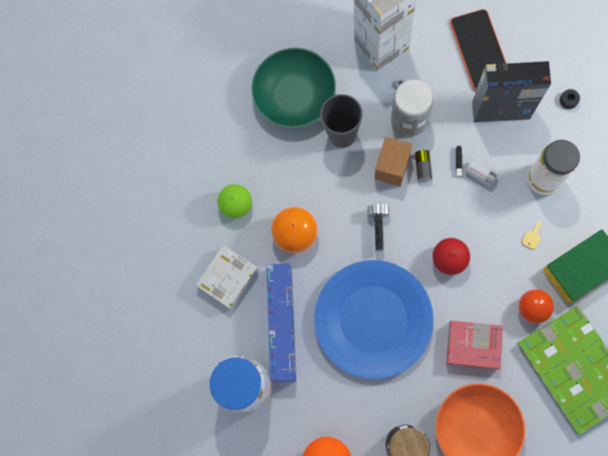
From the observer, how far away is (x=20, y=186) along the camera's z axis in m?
1.50

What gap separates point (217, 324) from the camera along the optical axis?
1421mm

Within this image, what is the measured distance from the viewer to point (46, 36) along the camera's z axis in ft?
5.10

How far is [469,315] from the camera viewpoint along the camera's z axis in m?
1.40

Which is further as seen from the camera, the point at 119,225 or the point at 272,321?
the point at 119,225

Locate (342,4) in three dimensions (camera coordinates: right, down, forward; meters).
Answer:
(0.071, -0.413, 1.530)

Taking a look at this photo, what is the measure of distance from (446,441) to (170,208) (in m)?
0.62

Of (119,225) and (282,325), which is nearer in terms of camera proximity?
(282,325)

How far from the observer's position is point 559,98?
146.2cm

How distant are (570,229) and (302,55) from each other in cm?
55.8

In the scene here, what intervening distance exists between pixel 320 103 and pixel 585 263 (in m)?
0.53

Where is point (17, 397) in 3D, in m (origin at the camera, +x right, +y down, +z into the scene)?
(-0.491, 0.289, 1.417)

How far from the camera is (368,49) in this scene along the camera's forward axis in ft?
4.80

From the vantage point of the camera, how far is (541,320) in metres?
1.35

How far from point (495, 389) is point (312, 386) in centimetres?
29.8

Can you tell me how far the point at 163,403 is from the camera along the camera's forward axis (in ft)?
4.59

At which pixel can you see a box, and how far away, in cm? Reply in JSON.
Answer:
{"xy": [511, 91], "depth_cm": 132.5}

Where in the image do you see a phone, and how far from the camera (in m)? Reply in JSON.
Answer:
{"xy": [476, 43], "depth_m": 1.488}
